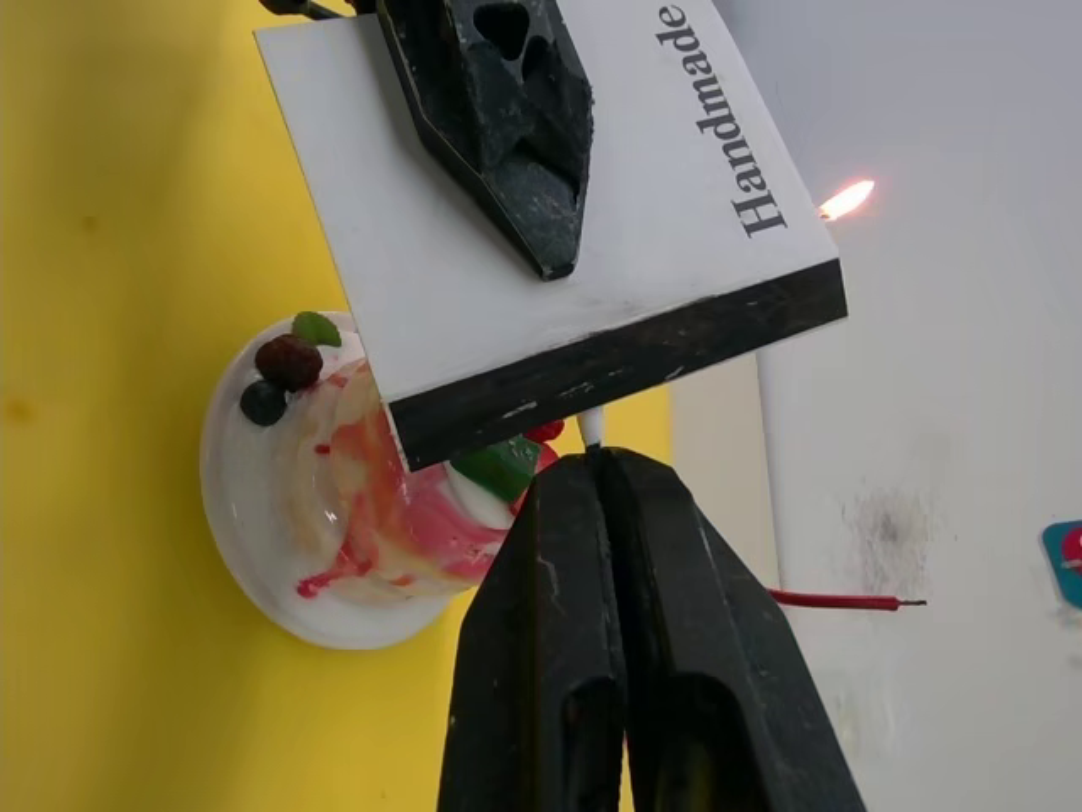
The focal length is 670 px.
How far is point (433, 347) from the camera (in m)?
0.099
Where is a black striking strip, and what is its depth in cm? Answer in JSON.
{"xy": [457, 418], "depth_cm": 10.0}
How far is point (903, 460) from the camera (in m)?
0.684
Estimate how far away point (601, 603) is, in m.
0.065
